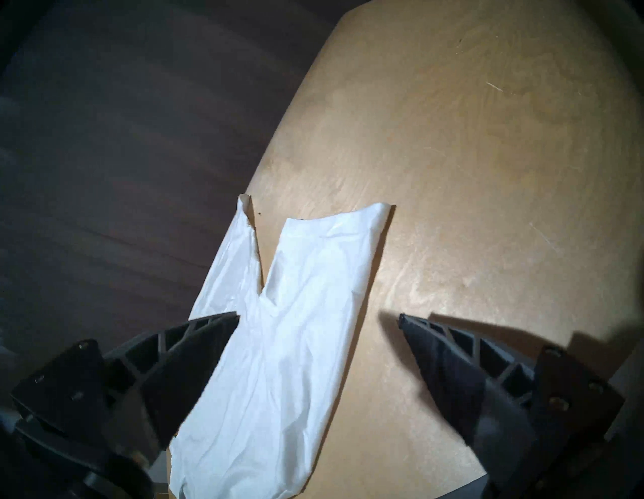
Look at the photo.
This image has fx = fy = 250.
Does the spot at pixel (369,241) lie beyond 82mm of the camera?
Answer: yes
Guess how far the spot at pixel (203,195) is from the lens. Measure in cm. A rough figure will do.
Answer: 106cm, roughly.
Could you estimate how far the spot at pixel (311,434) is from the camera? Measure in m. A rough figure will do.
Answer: I'd estimate 0.17m.
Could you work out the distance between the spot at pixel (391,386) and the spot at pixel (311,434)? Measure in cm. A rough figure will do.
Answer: About 8cm.
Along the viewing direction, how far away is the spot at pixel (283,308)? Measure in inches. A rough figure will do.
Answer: Estimated at 10in.
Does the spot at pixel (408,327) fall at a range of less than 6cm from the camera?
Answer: no
